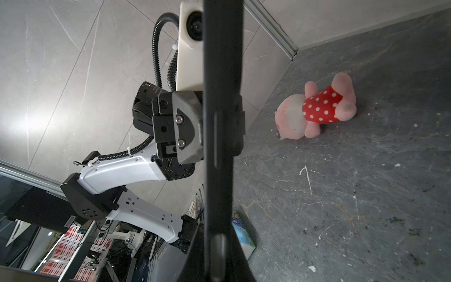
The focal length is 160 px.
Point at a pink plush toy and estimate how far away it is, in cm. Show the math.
Position in the image: (303, 112)
Edges: (306, 82), (319, 127)
Size in pixels = sqrt((319 - 306)^2 + (127 - 82)^2) = 47 px
True size ≈ 11.0 cm
Distance = focal length * true size / size in pixels = 160 * 11.0 / 47 = 37.4 cm
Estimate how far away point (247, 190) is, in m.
0.520
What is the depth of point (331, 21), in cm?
49.2
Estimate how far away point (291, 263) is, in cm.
31.3
